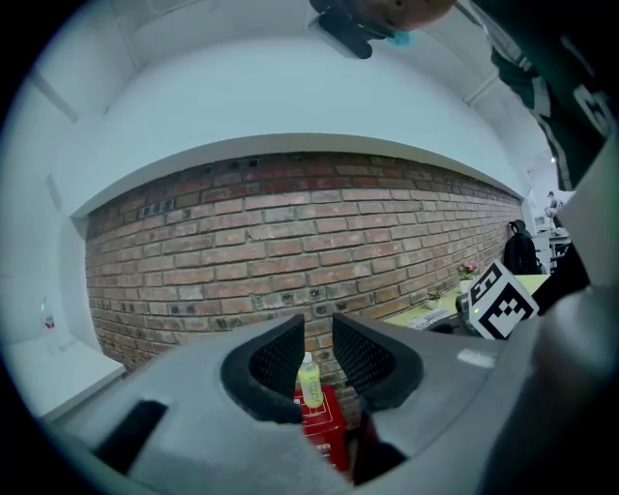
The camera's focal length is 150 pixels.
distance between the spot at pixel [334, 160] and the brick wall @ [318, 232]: 32.4 cm.
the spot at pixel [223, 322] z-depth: 42.2 cm.
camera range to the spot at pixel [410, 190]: 60.5 cm.
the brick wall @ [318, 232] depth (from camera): 51.0 cm.
